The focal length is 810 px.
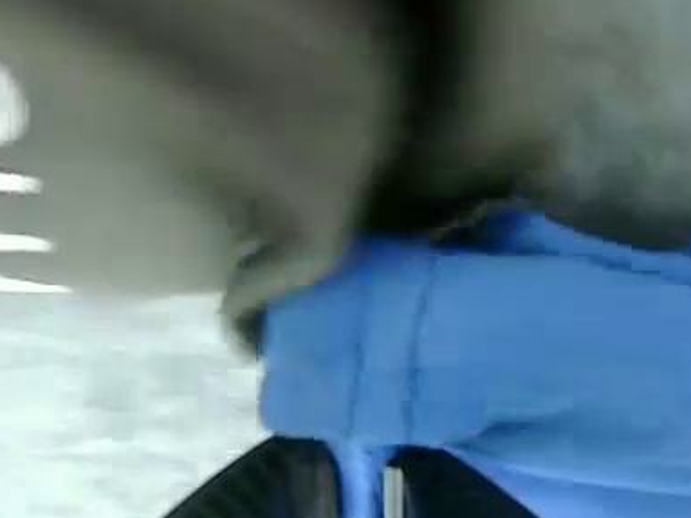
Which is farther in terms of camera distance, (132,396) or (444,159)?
(132,396)

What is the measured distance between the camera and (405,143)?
106mm

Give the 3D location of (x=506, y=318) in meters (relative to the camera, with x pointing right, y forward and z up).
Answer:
(0.022, 0.109, -0.008)

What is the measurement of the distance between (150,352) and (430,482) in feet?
0.168

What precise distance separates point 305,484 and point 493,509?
0.089ft

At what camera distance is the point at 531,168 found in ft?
0.369

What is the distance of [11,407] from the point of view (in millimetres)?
142

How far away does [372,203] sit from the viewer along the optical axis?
0.111m

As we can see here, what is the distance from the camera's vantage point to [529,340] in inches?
4.34

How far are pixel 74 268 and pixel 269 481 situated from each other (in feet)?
0.142

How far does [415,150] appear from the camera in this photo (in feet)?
0.350

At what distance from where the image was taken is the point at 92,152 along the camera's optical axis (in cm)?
10.6

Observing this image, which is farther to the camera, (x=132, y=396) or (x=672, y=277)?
(x=132, y=396)

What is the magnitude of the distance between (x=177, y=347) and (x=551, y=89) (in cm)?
7.1

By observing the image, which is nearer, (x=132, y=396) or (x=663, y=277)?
(x=663, y=277)

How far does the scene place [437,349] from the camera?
0.110 metres

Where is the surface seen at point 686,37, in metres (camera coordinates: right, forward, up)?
(0.044, 0.105, 0.029)

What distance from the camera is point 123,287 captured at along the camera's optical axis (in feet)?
0.417

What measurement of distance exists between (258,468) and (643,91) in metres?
0.075

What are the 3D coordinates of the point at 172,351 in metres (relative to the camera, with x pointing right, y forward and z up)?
(-0.029, 0.136, -0.015)

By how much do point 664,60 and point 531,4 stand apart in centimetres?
2.1
